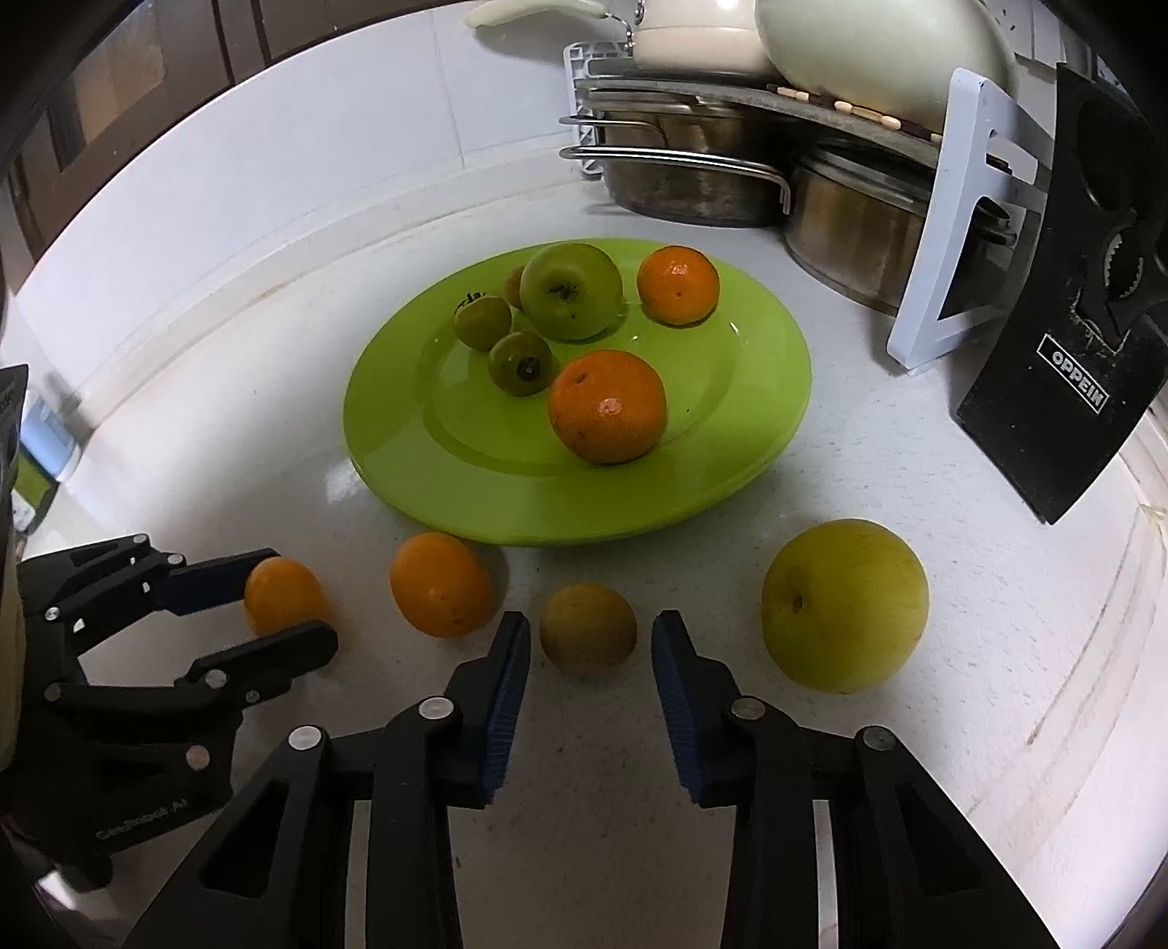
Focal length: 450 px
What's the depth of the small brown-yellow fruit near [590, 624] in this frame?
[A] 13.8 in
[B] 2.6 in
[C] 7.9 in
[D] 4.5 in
D
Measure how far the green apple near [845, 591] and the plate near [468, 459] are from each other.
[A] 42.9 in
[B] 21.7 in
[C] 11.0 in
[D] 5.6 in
D
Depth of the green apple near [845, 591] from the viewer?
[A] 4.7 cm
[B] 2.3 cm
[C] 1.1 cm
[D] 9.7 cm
D
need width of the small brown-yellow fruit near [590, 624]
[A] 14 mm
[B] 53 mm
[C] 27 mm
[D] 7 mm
C
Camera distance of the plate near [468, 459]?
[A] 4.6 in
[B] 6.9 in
B
